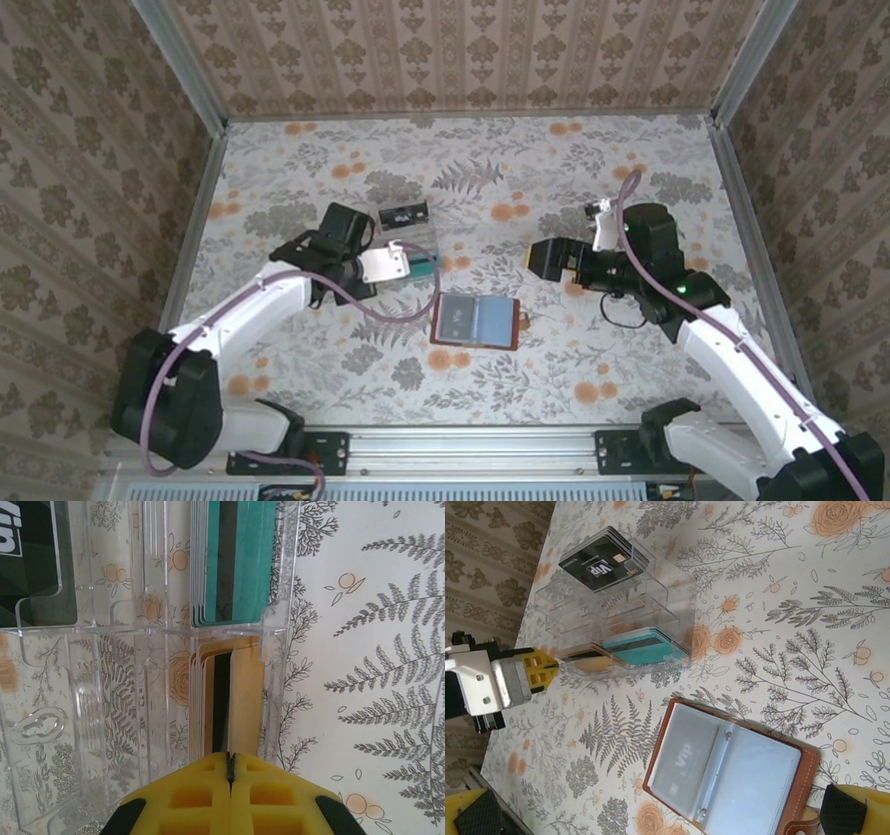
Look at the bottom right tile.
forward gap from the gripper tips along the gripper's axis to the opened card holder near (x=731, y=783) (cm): 14
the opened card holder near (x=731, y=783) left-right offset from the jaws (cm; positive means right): 6
